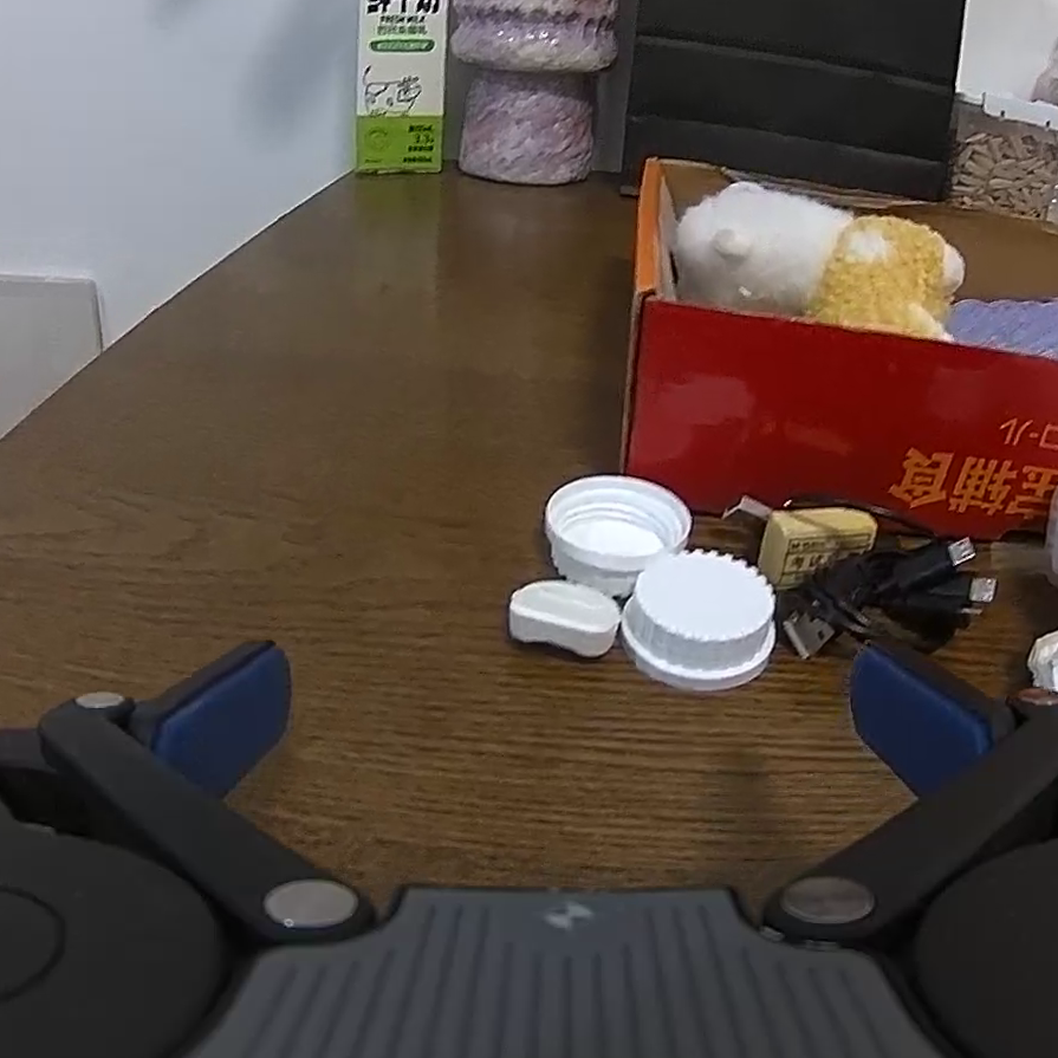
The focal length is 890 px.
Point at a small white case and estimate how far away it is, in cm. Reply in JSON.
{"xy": [563, 615], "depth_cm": 21.6}
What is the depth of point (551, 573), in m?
0.255
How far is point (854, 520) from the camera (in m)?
0.247
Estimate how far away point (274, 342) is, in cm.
38.8
